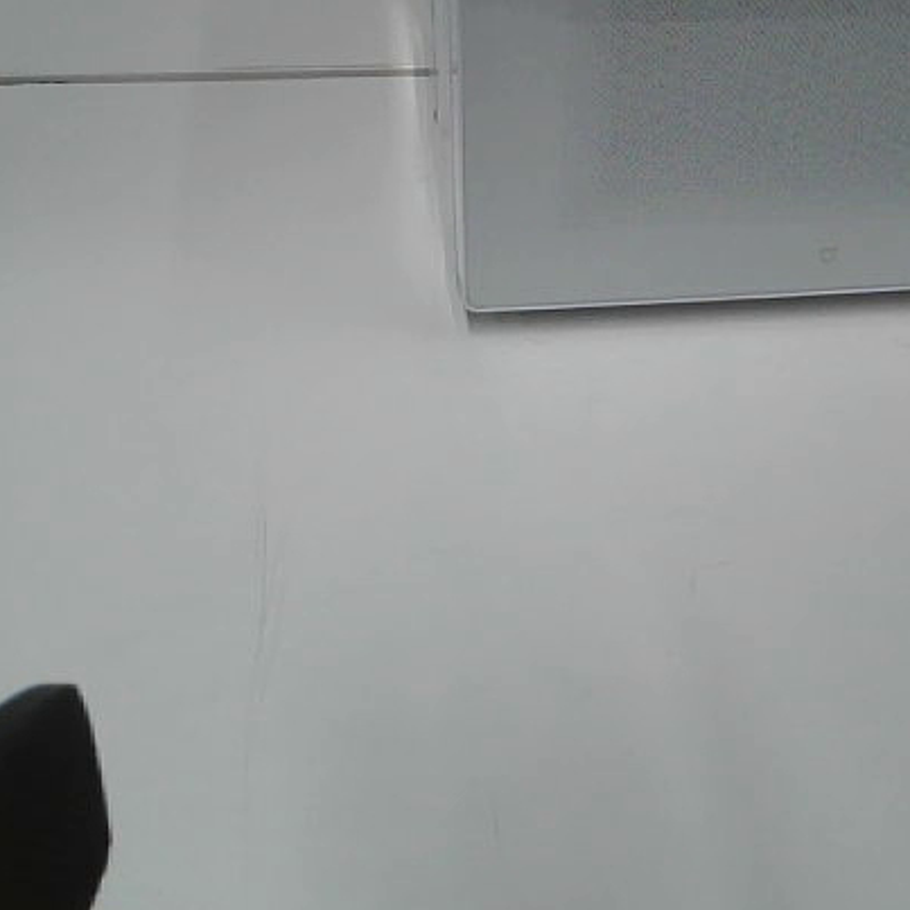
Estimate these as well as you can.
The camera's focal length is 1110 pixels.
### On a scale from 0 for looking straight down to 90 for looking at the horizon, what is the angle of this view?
42 degrees.

